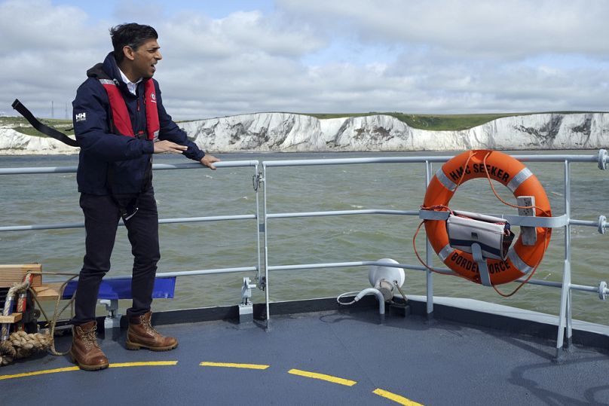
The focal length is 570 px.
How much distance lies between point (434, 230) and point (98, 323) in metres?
1.87

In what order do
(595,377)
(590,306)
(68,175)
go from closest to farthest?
1. (595,377)
2. (590,306)
3. (68,175)

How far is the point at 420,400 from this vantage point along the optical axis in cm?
220

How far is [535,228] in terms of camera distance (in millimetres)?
2680

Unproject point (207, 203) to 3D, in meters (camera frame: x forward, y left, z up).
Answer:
(17.91, 3.03, -0.02)

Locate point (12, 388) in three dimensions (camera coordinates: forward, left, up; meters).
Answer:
(2.38, 1.21, -0.77)

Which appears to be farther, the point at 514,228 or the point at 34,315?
the point at 514,228

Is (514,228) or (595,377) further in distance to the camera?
(514,228)

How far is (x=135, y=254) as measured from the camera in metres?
2.78

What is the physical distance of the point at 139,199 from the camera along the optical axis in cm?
270

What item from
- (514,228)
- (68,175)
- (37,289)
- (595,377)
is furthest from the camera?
(68,175)

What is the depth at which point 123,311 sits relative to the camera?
6508 millimetres

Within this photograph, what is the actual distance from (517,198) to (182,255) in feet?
26.7

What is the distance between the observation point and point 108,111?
250cm

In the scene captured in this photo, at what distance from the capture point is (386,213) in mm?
3283

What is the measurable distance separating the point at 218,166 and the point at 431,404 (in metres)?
1.57

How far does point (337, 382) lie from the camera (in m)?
2.38

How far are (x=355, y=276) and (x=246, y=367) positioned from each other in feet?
18.7

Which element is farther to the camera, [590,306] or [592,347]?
[590,306]

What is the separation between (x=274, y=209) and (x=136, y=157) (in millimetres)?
14091

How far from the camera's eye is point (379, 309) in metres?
3.32

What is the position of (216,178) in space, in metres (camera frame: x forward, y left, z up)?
(30.86, 4.73, 1.30)

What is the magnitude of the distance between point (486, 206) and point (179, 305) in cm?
1381
